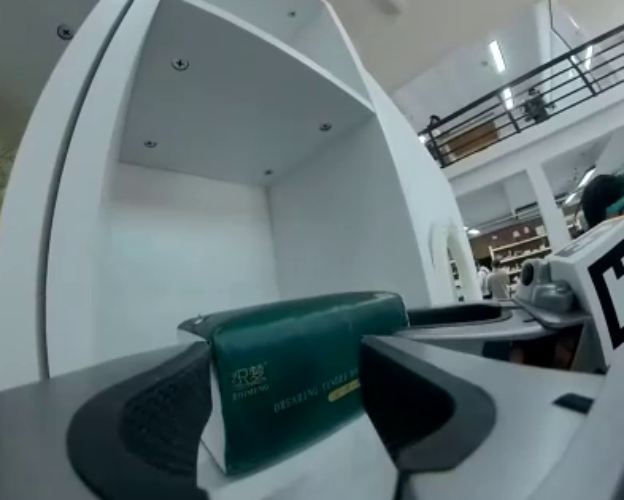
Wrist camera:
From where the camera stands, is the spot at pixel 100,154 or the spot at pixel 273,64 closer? The spot at pixel 100,154.
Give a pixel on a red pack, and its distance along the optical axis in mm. No red pack in view, so I can't say.
